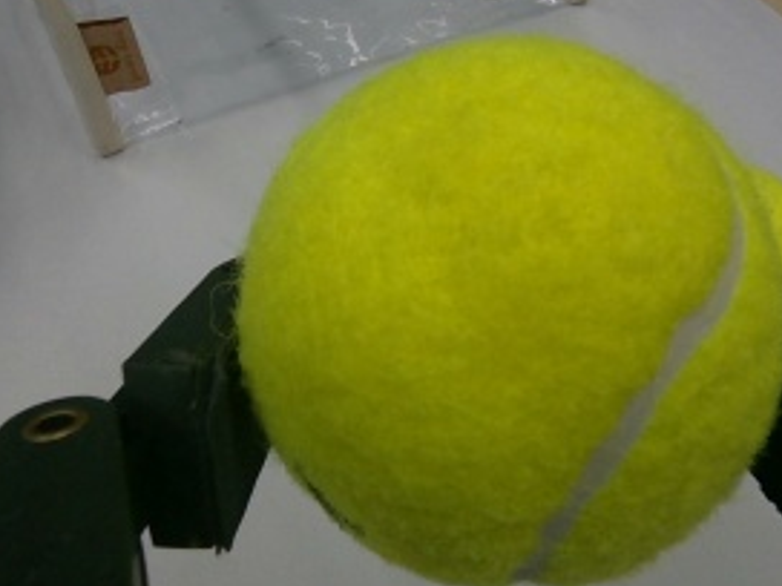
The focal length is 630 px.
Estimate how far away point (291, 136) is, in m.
0.270
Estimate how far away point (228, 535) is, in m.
0.073
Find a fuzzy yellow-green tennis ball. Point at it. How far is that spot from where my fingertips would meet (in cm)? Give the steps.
Where the fingertips would meet: pixel (485, 291), depth ≈ 11.2 cm
Fuzzy yellow-green tennis ball: pixel (516, 314), depth ≈ 5.3 cm
Ahead = object depth - fingertip depth = 5.3 - 11.2 = -5.9 cm
Right of the fingertips ≈ -0.2 cm
Down from the fingertips ≈ -0.2 cm
Total distance = √(ahead² + right² + down²) = √((-5.9)² + (-0.2)² + (-0.2)²) = 5.9 cm
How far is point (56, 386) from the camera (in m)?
0.207
